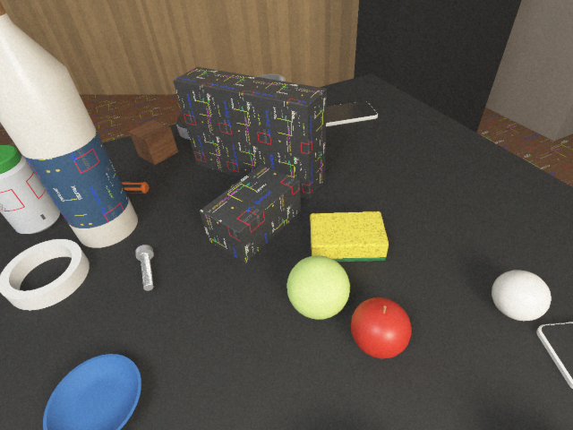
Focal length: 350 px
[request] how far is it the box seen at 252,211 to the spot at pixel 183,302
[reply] 0.142 m
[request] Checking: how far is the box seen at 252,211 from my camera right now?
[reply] 0.466 m
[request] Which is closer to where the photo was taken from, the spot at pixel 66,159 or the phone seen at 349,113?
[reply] the spot at pixel 66,159
